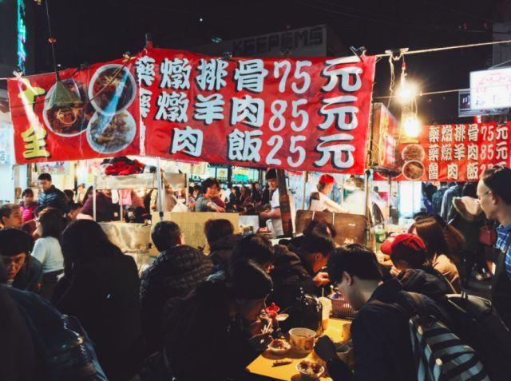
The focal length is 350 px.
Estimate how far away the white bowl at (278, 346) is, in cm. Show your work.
Edge pixels: (267, 346), (290, 346)
True size: about 20.4 cm
Size in pixels = 290 - 267 = 23 px
Depth = focal length * true size / size in pixels = 350 * 20.4 / 23 = 310.4 cm
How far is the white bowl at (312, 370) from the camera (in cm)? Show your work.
Edge pixels: (297, 368), (325, 368)
True size: about 21.3 cm
Size in pixels = 325 - 297 = 28 px
Depth = focal length * true size / size in pixels = 350 * 21.3 / 28 = 266.2 cm
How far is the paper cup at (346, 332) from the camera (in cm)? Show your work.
Edge pixels: (346, 322), (345, 342)
True size: about 18.9 cm
Size in pixels = sqrt((346 - 345)^2 + (342 - 322)^2) = 20 px
Depth = focal length * true size / size in pixels = 350 * 18.9 / 20 = 330.7 cm
